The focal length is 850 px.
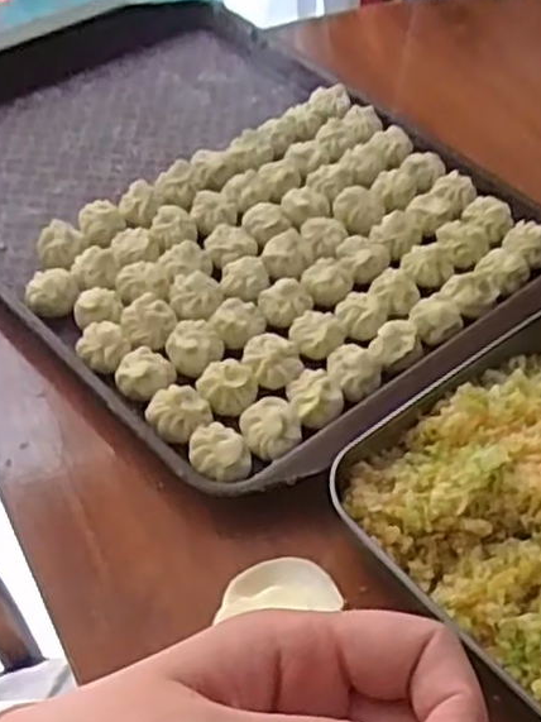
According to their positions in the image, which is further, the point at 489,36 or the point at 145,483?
the point at 489,36

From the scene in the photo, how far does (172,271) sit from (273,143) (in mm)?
143

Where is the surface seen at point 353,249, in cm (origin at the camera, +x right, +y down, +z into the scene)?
(4.9, -6.4, 51.6)

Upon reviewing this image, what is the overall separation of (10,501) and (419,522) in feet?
0.643

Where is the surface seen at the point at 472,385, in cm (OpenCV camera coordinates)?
(9.7, 1.2, 41.1)

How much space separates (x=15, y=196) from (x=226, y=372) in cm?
21.6

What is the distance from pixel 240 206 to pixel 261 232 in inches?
1.16

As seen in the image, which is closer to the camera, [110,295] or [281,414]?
[281,414]

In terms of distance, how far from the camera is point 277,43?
71.2 cm

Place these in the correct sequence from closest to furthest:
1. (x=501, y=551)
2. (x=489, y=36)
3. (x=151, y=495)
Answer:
(x=501, y=551) → (x=151, y=495) → (x=489, y=36)

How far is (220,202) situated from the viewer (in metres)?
0.537

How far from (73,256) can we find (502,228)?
0.853 feet

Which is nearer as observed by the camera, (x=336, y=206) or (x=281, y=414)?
(x=281, y=414)

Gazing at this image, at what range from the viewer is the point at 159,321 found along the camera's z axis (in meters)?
0.464

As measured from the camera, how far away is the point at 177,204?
0.532 metres

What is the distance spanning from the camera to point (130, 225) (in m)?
0.524

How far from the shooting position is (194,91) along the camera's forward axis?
0.638m

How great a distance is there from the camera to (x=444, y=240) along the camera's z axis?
20.80 inches

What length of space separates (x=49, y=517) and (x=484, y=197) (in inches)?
13.28

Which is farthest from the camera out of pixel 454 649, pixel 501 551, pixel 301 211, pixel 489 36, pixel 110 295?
pixel 489 36

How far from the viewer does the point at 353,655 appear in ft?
0.695

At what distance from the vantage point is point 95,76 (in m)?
0.650

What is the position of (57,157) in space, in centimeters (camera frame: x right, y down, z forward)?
(-14.3, -13.5, 59.6)
